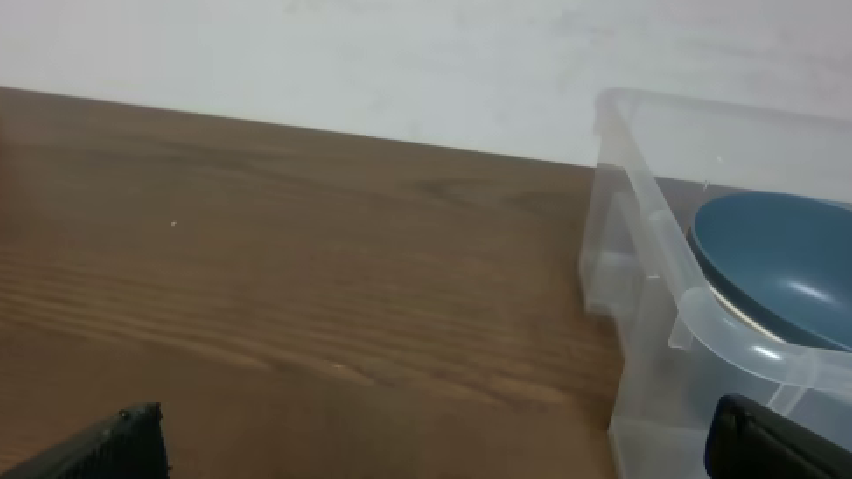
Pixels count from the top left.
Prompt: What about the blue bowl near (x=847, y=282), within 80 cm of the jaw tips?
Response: Yep.

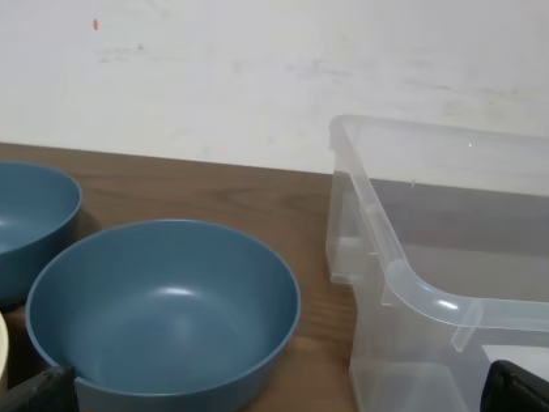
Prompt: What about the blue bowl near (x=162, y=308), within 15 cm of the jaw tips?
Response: Nope.

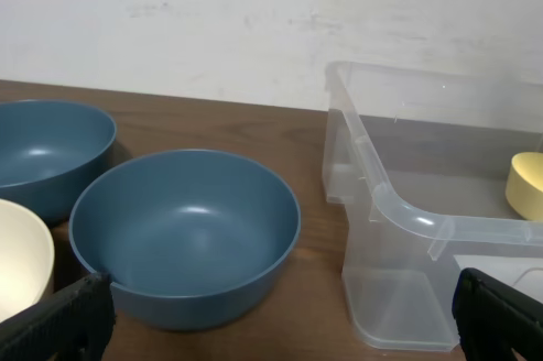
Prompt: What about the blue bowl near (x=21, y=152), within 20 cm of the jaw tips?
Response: Nope.

